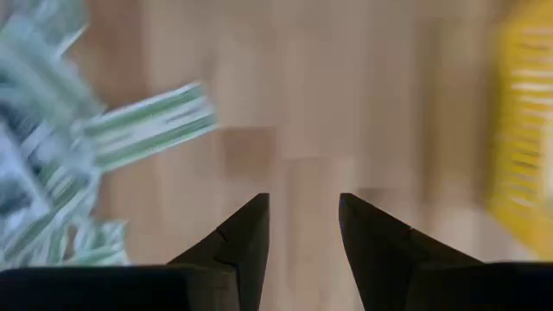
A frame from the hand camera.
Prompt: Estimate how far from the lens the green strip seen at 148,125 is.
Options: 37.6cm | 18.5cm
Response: 18.5cm

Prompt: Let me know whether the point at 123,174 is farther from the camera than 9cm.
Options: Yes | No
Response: Yes

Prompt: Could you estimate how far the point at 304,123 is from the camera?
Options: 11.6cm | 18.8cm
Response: 18.8cm

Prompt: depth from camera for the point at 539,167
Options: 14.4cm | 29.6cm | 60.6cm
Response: 14.4cm

